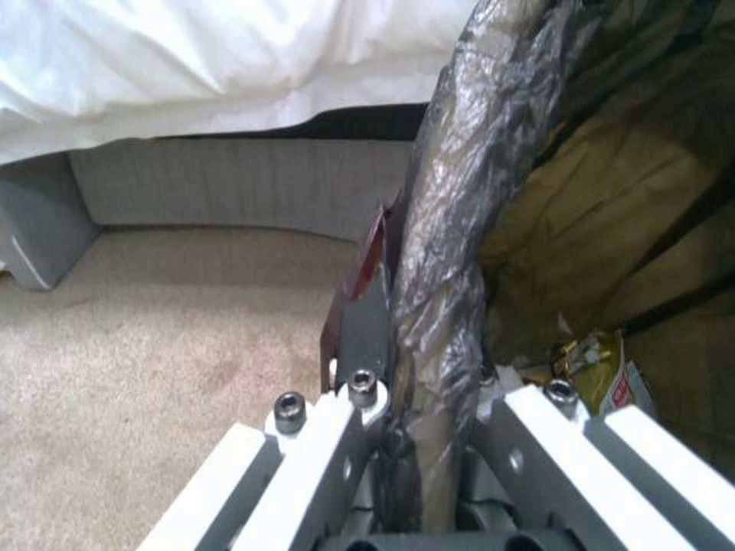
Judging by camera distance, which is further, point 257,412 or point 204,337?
point 204,337

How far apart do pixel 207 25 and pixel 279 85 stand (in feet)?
0.263

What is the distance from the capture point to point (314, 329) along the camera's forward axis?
0.565 meters

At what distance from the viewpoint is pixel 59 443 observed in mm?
448

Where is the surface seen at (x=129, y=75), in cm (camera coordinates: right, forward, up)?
(-26.0, 40.2, 16.7)

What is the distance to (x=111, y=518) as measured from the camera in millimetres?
397

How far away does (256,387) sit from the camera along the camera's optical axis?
50.1 cm

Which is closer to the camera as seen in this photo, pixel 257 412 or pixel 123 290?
pixel 257 412

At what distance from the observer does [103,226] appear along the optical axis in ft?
2.300

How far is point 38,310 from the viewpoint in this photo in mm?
580

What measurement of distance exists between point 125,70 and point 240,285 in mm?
285

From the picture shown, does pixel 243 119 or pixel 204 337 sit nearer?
pixel 243 119

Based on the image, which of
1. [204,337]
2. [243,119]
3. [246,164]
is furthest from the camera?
[246,164]

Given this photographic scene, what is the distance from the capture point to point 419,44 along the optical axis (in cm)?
36.9

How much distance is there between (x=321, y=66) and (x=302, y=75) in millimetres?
21

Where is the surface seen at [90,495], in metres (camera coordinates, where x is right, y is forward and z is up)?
(-0.308, 0.412, -0.181)

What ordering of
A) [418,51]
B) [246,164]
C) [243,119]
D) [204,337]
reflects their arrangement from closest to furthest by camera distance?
[418,51]
[243,119]
[204,337]
[246,164]

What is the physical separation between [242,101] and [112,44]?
13.3 cm

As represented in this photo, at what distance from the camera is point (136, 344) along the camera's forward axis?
542 mm

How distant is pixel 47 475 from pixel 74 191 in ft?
1.228

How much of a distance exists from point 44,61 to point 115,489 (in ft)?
1.192

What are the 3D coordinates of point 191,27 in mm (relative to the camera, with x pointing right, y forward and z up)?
(-179, 375, 192)

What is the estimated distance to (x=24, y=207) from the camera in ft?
1.820
